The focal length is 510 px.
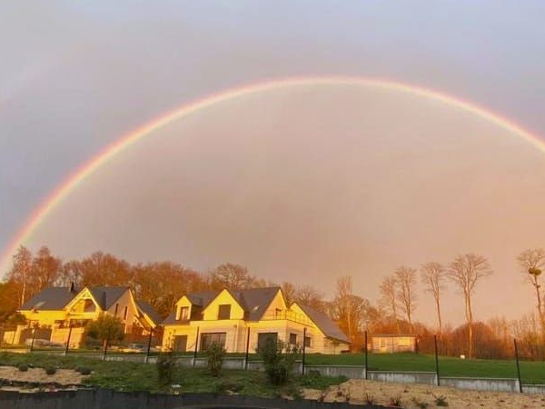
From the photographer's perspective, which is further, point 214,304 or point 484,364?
point 214,304

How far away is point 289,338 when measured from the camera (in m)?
48.0

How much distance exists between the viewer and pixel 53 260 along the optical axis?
83746 millimetres

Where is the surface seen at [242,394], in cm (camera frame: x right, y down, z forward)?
(-113, 758, 2057)

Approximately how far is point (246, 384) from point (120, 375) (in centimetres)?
625

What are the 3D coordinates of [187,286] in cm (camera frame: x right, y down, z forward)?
(-1290, 1280, 8076)

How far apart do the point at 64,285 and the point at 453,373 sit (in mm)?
64702

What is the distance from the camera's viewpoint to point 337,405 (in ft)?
35.4

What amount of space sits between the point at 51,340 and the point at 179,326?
11.9 m

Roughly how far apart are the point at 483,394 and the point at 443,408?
2291 millimetres

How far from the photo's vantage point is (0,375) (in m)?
24.2

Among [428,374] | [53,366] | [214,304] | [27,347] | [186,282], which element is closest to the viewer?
[428,374]

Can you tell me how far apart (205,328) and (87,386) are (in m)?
31.0

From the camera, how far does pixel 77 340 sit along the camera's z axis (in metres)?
51.3

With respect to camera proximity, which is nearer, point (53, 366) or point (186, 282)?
point (53, 366)

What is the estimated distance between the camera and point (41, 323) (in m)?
61.6

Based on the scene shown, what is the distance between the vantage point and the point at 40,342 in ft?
145

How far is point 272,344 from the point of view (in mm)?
23050

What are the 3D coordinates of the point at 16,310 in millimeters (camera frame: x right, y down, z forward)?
(-32242, 13549, 68963)

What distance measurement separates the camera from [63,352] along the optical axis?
37.3 m

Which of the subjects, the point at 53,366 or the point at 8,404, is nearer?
the point at 8,404

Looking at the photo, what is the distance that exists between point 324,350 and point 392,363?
2616 centimetres

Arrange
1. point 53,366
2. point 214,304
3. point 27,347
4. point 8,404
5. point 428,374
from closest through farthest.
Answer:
1. point 8,404
2. point 428,374
3. point 53,366
4. point 27,347
5. point 214,304
